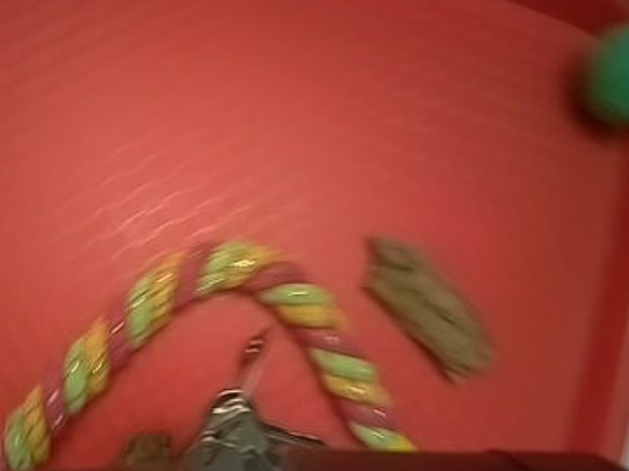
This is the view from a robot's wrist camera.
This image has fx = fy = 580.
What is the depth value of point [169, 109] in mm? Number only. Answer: 214
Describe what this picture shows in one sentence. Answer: A twisted, multicoloured rope-like item curves across a red surface, with a rough brown piece beside it, a dark and silvery object at the bottom, and part of a green object at the upper right.
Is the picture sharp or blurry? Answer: The picture is somewhat blurry, with soft edges on the objects.
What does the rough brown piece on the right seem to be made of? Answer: Wood or bark, by its look.
